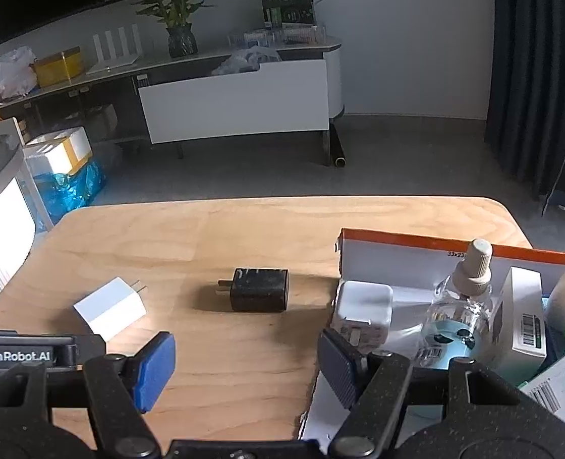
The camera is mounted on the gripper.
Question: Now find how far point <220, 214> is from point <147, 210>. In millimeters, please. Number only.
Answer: 102

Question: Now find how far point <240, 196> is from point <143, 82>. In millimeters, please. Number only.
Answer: 517

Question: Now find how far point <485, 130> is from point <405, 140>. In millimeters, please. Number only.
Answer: 379

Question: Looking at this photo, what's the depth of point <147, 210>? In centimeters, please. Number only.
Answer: 45.1

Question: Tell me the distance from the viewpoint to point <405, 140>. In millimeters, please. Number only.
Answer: 1507

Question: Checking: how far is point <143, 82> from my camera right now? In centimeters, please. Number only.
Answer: 114.7

